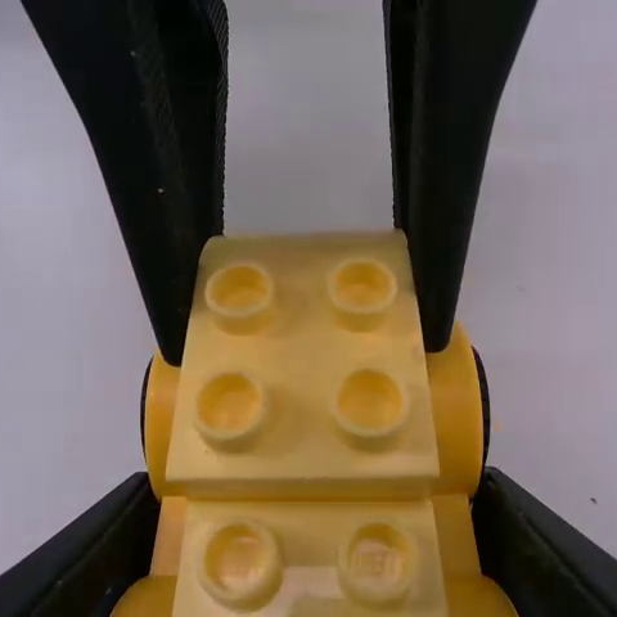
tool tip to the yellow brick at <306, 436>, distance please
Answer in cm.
Roughly 3.8 centimetres
